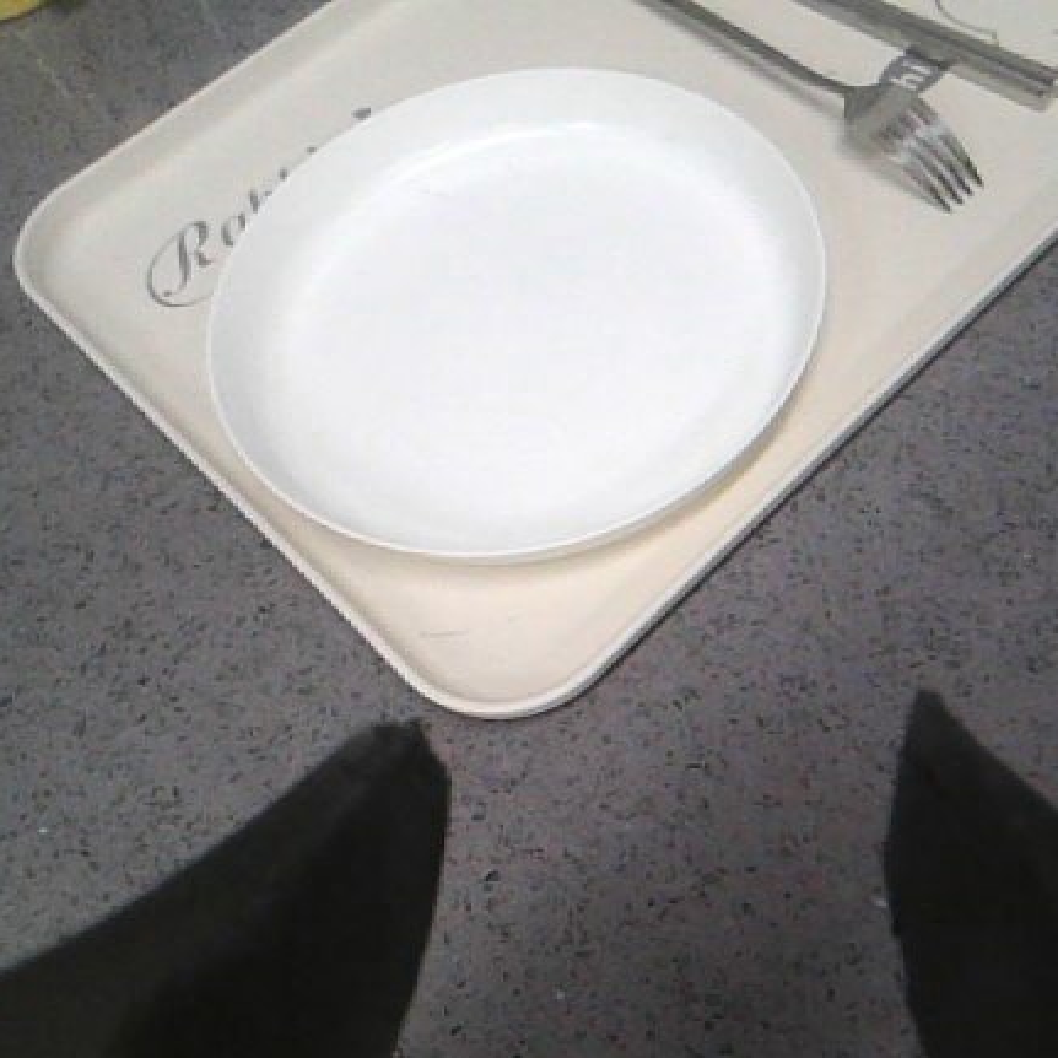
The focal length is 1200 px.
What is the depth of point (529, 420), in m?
0.35
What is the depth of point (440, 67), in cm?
43.6
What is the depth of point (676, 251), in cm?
37.6
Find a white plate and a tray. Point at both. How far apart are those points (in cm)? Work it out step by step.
White plate: at (521, 312), depth ≈ 37.2 cm
Tray: at (121, 251), depth ≈ 40.8 cm
Difference across the image ≈ 14.1 cm
Depth difference = 40.8 - 37.2 = 3.6 cm
Distance = sqrt(difference across the image^2 + depth difference^2) = sqrt(14.1^2 + 3.6^2) = 14.6 cm
